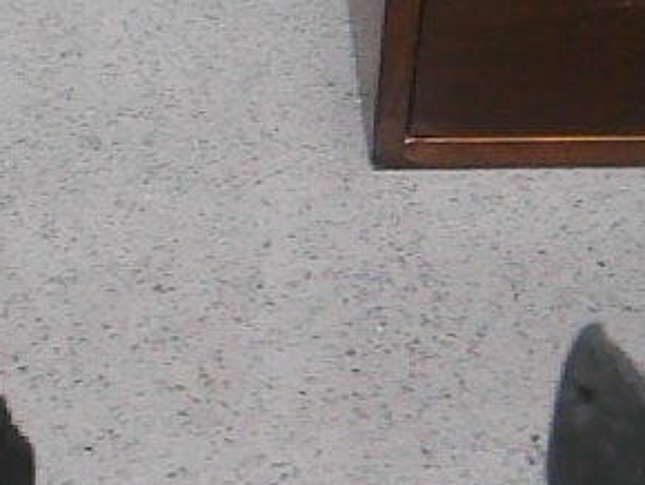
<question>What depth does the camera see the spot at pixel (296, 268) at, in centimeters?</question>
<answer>It's 37 centimeters away.</answer>
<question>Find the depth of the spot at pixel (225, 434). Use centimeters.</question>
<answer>It's roughly 32 centimeters from the lens.</answer>
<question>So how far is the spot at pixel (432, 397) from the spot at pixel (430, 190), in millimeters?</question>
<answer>Just about 95 millimeters.</answer>
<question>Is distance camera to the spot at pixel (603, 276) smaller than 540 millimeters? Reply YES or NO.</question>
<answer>YES</answer>
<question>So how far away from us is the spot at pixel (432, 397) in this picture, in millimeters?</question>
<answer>About 330 millimeters.</answer>
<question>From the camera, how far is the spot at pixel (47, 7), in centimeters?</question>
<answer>Around 49 centimeters.</answer>
